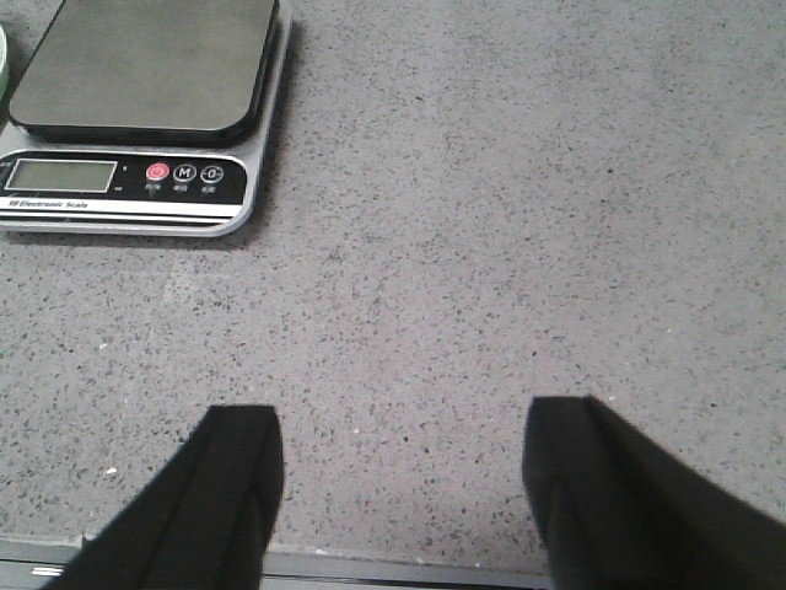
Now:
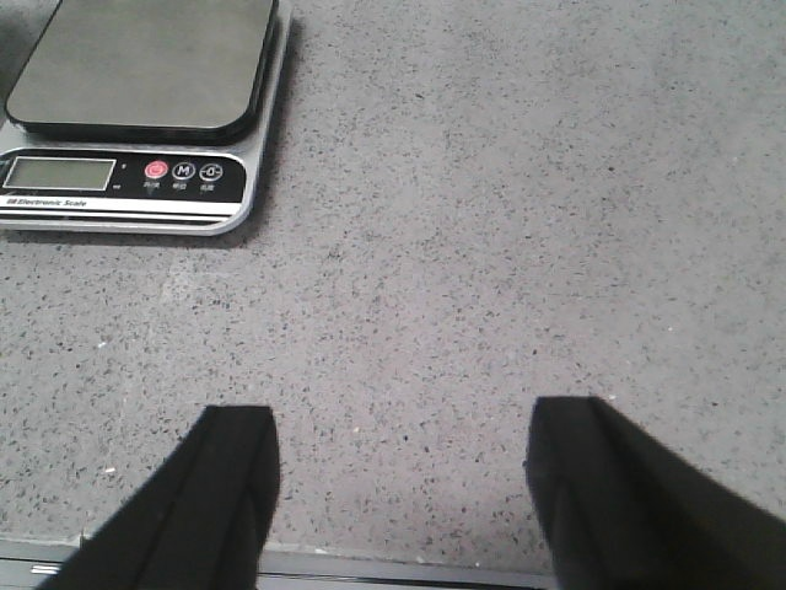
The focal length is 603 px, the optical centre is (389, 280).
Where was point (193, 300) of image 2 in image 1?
[194, 302]
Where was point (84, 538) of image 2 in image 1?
[85, 539]
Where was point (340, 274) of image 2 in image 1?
[341, 276]
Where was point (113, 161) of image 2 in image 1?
[114, 163]
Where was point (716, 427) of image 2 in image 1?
[715, 428]
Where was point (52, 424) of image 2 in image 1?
[53, 425]
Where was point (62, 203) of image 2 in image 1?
[63, 205]
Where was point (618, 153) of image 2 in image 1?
[617, 155]
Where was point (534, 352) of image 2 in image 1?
[534, 353]
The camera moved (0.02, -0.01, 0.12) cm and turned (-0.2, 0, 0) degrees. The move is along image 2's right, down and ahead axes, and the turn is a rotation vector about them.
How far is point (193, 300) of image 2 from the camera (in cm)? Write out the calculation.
Match in image 1: (194, 302)
Lens distortion: small
Without the rotation = (194, 302) rotated by (0.2, 0, 0) degrees = (194, 300)
Disparity in x = 194 − 193 = 1 px, too small to triangulate
Estimated depth ≈ 30.5 cm
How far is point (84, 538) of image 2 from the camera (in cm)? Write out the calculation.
Match in image 1: (85, 539)
Lens distortion: small
Without the rotation = (85, 539) rotated by (0.2, 0, 0) degrees = (85, 537)
Disparity in x = 85 − 84 = 1 px, too small to triangulate
Estimated depth ≈ 24.5 cm
